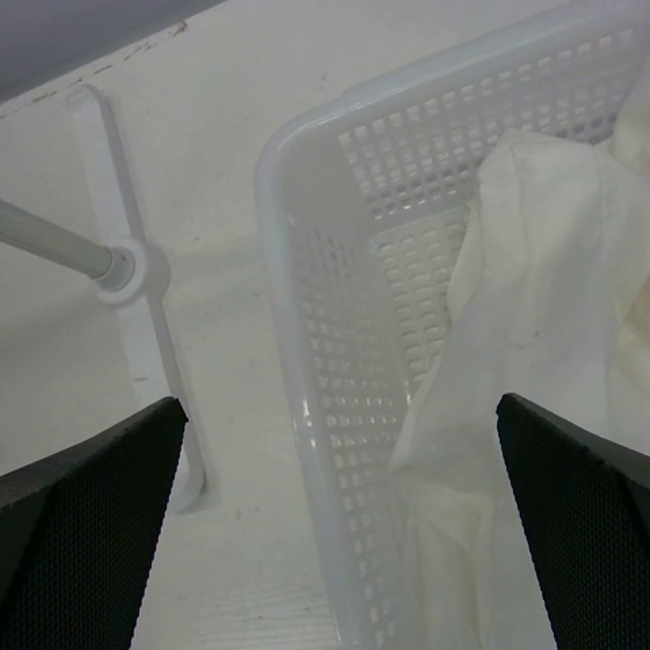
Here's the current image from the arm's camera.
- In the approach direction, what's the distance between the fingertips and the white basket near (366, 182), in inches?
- 8.0 inches
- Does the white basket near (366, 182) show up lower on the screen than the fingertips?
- no
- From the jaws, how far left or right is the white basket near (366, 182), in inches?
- 0.6 inches right
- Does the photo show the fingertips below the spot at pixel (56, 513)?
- no
